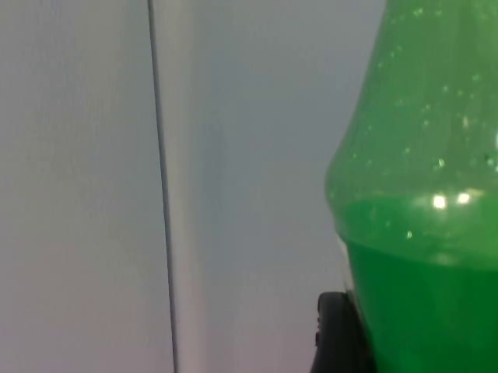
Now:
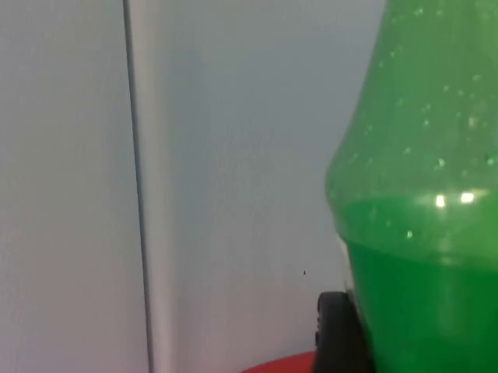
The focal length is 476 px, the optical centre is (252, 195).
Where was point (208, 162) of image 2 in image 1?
[236, 295]
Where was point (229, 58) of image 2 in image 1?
[256, 198]
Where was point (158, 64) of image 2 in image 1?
[191, 215]
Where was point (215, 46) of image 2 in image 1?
[243, 190]
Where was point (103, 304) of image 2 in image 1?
out of view
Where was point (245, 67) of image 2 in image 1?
[271, 203]
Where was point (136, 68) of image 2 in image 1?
[171, 223]
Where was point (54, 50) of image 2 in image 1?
[97, 222]
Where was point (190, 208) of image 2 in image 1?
[220, 341]
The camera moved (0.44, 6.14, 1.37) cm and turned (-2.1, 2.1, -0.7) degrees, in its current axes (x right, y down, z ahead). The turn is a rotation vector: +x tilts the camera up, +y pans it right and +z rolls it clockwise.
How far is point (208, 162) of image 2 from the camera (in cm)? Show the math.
In image 1: (236, 295)
Lens distortion: small
Without the rotation = (236, 295) rotated by (2.1, -2.1, 0.7) degrees = (218, 277)
Shift in y = 277 - 162 = 115 px
Pixels from centre = 277 - 195 = 82 px
Depth = (focal length * move down - pixels from centre * move ahead) / shift = (476 * 6.14 - 82 * 1.37) / 115 = (2922.64 - 112.34) / 115 = 2810.3 / 115 = 24.4 cm
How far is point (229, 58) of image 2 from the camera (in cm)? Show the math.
In image 1: (256, 198)
Lens distortion: small
Without the rotation = (256, 198) rotated by (2.1, -2.1, 0.7) degrees = (239, 180)
Shift in y = 180 - 58 = 122 px
Pixels from centre = 180 - 195 = -15 px
Depth = (focal length * move down - pixels from centre * move ahead) / shift = (476 * 6.14 - (-15) * 1.37) / 122 = (2922.64 - (-20.55)) / 122 = 2943.19 / 122 = 24.1 cm
